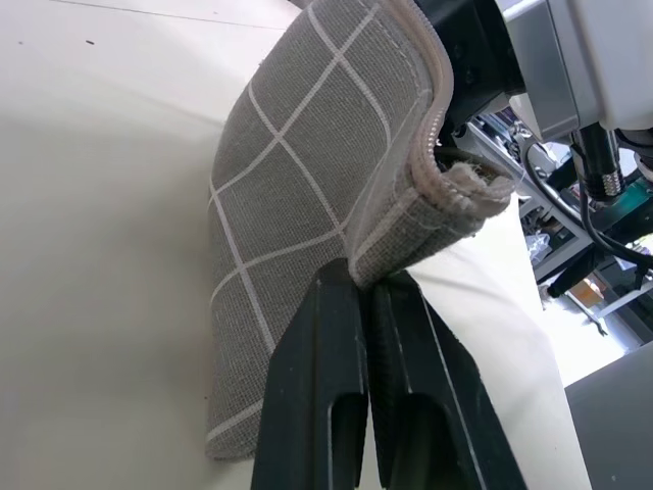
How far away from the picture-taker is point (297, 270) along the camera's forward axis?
120 millimetres

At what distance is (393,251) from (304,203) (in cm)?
6.5

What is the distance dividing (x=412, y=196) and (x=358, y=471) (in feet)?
0.154

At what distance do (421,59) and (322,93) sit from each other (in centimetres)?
3.8

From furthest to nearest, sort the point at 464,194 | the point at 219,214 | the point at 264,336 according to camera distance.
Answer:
the point at 219,214 > the point at 264,336 > the point at 464,194

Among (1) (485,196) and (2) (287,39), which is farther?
(2) (287,39)

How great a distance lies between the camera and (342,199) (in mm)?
121

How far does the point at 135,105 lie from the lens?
0.803 ft

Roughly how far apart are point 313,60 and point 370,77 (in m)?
0.025

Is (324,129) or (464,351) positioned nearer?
(464,351)

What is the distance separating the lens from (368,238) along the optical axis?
7.2cm

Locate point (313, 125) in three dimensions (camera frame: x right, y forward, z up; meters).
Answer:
(-0.003, 0.132, 0.039)

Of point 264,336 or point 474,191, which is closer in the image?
point 474,191

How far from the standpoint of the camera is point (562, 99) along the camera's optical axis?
106 millimetres

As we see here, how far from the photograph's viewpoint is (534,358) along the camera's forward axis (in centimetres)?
32.8

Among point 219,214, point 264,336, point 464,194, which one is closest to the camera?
point 464,194

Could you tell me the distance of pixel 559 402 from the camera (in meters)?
0.303

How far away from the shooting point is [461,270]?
364 mm

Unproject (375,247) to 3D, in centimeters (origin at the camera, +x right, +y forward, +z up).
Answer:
(0.9, 7.1, 0.0)

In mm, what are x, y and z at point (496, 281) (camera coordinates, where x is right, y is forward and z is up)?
(171, 392, -36)

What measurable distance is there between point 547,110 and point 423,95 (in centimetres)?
3.8

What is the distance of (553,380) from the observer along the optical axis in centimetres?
32.0
